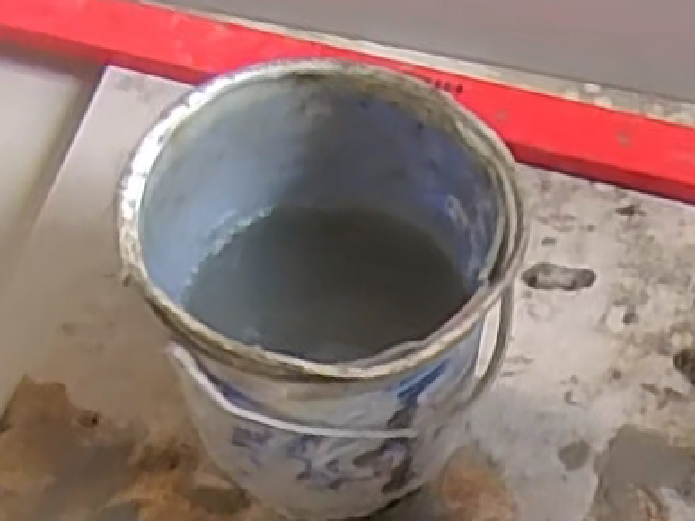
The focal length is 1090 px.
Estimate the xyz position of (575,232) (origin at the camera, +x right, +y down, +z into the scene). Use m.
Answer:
(0.153, -0.019, 0.720)

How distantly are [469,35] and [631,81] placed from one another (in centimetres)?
12.1

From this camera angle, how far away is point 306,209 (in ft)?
2.05

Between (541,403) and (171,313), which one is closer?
(171,313)

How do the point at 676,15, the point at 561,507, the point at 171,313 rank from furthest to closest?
the point at 676,15
the point at 561,507
the point at 171,313

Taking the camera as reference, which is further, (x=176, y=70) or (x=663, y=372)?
(x=176, y=70)

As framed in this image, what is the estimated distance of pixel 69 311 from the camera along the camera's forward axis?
0.69m

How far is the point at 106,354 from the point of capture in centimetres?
67.0

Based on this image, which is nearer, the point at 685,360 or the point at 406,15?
the point at 685,360

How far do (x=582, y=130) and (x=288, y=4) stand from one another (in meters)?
0.23

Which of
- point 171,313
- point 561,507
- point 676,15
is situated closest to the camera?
point 171,313

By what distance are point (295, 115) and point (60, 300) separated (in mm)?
230

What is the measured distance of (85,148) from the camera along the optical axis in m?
0.78

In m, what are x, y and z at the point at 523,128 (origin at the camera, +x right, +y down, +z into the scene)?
(0.119, -0.090, 0.732)

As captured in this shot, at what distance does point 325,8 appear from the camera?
79.1 centimetres

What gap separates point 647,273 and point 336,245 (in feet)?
0.70

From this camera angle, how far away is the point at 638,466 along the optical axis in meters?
0.62

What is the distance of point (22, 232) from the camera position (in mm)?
730

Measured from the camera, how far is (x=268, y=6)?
2.632 ft

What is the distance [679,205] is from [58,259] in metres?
0.41

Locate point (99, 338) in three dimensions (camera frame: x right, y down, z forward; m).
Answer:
(-0.151, 0.048, 0.676)

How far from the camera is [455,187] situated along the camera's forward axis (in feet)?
1.85

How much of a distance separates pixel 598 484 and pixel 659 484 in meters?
0.04
